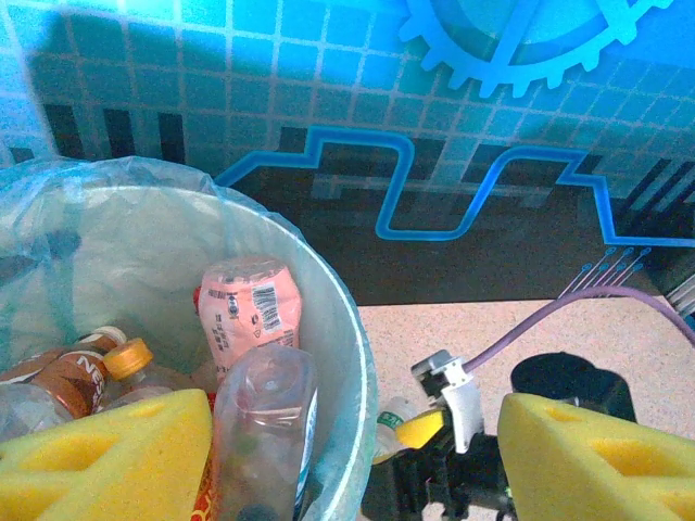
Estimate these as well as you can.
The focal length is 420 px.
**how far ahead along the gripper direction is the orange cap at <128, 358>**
Approx. 16.3 centimetres

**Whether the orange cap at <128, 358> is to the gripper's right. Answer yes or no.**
No

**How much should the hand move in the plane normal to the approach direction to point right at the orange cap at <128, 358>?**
16.0 centimetres left, 12.5 centimetres down

